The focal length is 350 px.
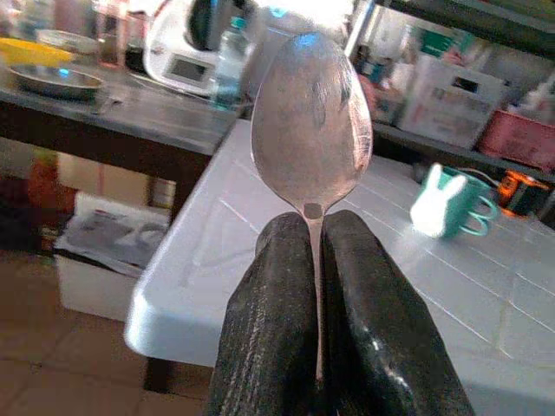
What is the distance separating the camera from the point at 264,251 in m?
0.075

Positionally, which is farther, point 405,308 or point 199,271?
point 199,271

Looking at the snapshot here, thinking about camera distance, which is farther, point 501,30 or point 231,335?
point 501,30

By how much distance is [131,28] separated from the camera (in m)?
1.078

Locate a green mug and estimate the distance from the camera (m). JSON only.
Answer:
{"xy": [447, 204], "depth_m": 0.474}

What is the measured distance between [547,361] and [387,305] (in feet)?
1.178

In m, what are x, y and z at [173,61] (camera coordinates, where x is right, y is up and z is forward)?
(-0.285, 0.385, 0.948)

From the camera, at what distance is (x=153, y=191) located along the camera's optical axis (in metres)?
1.183

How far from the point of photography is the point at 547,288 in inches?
18.20

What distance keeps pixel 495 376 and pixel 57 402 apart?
96.5 centimetres

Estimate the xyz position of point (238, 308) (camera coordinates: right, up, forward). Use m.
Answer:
(-0.007, -0.019, 0.064)

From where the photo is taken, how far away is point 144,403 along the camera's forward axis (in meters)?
0.878

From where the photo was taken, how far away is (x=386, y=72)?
3.509 feet

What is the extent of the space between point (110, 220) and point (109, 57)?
1.655 ft

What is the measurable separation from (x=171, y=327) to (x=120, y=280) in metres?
0.866

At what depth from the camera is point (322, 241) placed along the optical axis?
0.295 feet

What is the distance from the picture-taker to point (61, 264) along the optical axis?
99.2 centimetres

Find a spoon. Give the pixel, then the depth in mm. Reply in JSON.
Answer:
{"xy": [313, 122], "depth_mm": 119}
